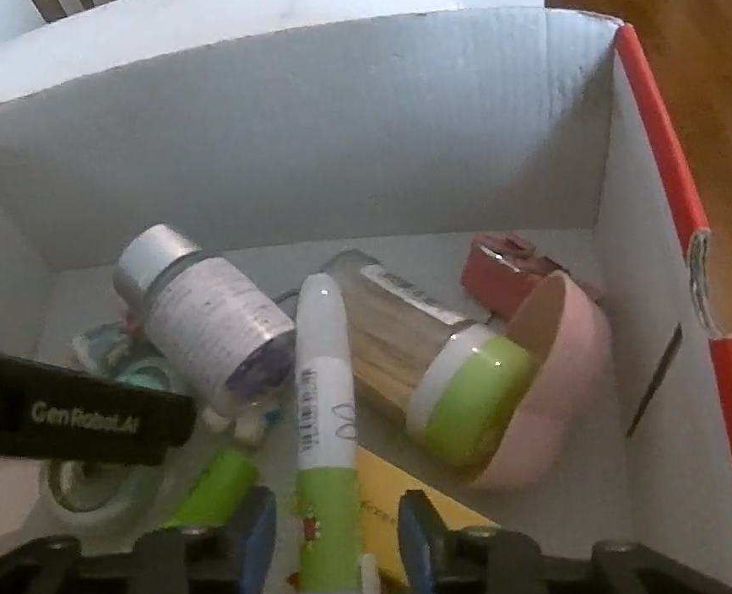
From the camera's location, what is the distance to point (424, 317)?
0.208 meters

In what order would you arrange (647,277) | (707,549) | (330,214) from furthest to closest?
(330,214)
(647,277)
(707,549)

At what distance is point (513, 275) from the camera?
0.752 ft

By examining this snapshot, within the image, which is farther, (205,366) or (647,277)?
(205,366)

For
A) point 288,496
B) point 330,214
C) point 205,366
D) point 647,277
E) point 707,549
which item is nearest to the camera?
point 707,549

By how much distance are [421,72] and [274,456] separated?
153 millimetres

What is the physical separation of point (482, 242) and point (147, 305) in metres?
0.128

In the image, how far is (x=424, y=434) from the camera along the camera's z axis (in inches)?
7.96

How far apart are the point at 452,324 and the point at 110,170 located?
162 millimetres

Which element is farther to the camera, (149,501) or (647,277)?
(149,501)

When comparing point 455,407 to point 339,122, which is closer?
point 455,407

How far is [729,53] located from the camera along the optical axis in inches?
57.80

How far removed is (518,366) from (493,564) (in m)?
0.116

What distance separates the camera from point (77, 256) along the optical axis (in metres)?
0.300

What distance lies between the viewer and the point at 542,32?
0.196m

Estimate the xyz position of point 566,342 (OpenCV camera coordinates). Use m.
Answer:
(0.060, 0.013, 0.181)

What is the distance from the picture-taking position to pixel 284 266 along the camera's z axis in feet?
0.935

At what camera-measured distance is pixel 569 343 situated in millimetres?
182

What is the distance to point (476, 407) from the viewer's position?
0.634 feet

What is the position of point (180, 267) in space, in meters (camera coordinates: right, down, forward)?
(-0.064, -0.011, 0.212)

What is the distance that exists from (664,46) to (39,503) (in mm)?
1783

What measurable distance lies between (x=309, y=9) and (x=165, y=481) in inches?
13.38

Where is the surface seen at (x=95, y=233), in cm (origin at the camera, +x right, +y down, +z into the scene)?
(-13.1, -3.3, 28.7)
